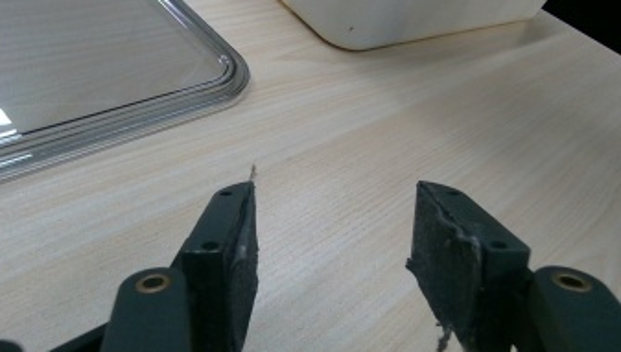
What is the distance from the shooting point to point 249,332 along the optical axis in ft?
0.438

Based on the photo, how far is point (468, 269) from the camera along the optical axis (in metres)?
0.075

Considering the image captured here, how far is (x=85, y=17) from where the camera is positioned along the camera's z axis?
0.223m

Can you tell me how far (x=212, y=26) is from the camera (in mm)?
251

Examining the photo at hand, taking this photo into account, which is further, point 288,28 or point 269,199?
point 288,28

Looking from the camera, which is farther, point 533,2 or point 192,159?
point 533,2

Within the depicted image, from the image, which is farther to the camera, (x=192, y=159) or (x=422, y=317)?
(x=192, y=159)

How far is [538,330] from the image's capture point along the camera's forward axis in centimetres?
6.3

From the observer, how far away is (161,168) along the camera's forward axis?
0.169 metres

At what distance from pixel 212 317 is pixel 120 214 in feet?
0.306

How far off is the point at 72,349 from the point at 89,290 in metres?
0.077

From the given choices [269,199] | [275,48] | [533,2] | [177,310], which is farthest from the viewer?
[533,2]

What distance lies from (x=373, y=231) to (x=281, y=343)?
0.066 m

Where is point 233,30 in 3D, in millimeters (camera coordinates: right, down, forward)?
(-50, -93, 256)

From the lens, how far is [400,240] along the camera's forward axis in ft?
0.585

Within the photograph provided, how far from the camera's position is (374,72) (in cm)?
26.7

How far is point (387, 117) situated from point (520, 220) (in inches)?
3.59

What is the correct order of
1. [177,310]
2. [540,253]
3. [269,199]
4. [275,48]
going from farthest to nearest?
[275,48] → [540,253] → [269,199] → [177,310]

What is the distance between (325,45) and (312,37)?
10 mm

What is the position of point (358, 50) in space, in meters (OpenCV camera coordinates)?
(0.033, -0.086, 0.278)

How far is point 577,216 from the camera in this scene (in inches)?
8.83

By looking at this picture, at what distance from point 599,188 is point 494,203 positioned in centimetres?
8.9

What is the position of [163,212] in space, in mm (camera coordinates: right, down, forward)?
(-58, 14, 155)
